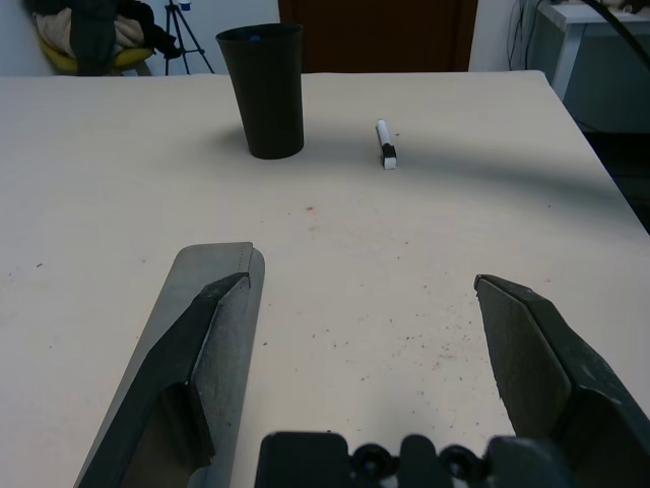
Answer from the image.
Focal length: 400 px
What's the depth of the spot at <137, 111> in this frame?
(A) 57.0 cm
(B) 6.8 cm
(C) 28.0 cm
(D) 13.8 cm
A
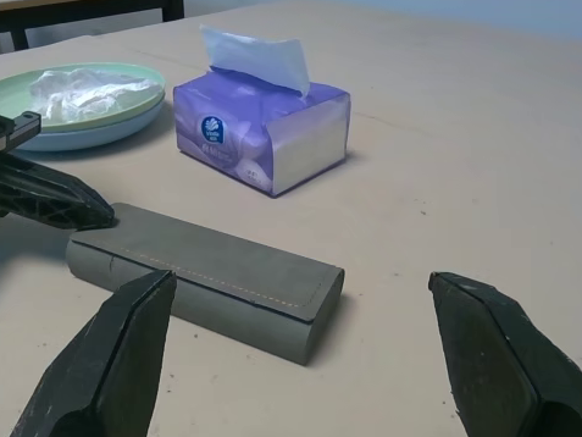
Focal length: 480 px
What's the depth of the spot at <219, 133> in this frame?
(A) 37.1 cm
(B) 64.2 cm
A
